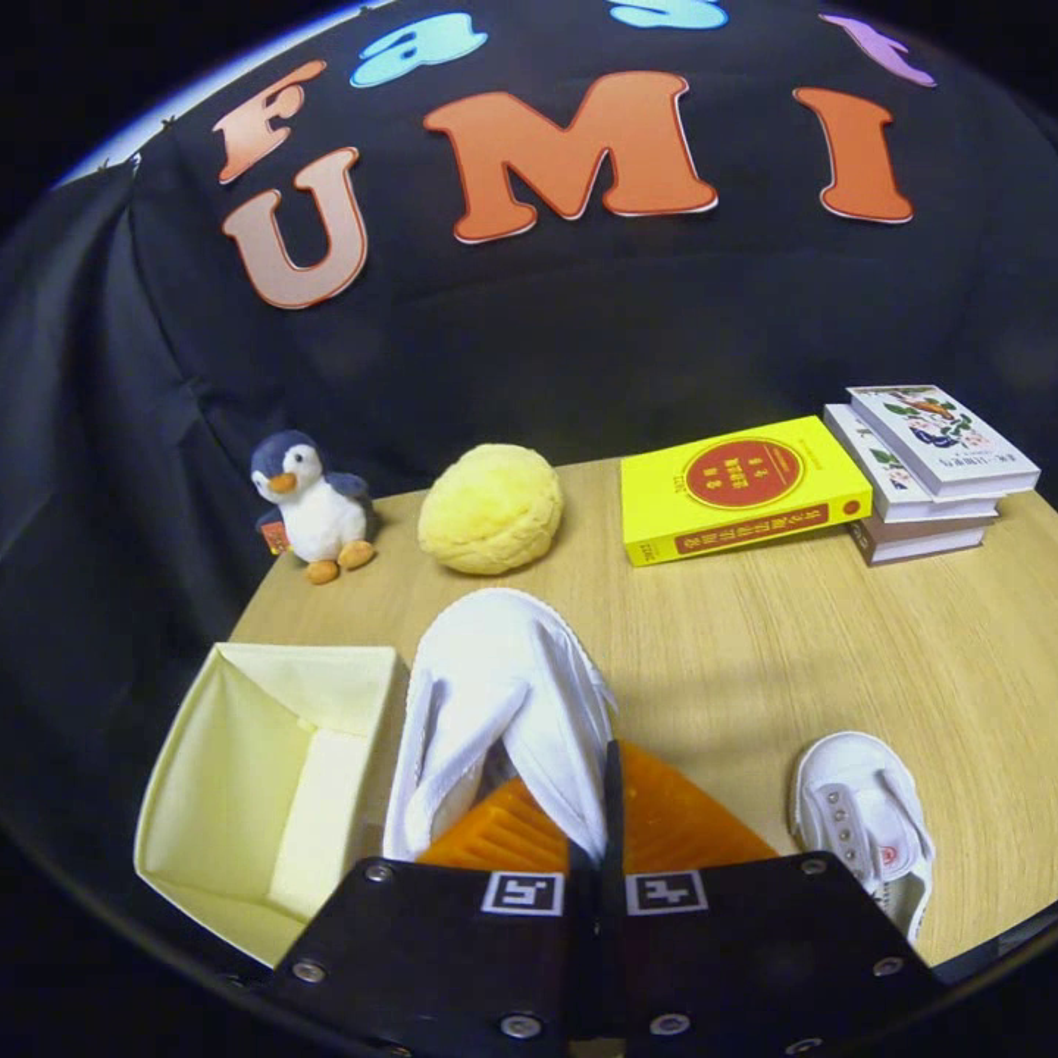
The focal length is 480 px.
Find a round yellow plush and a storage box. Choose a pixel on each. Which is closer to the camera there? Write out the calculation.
Round yellow plush: at (491, 507), depth ≈ 45.9 cm
Storage box: at (263, 794), depth ≈ 27.8 cm
Compare the depths: 27.8 < 45.9
Closer: storage box
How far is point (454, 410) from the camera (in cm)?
70.5
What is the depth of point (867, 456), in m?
0.454
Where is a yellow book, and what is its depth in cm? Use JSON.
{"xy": [741, 485], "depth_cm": 46.7}
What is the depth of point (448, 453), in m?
0.763
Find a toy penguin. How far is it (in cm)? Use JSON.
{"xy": [312, 504], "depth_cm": 51.9}
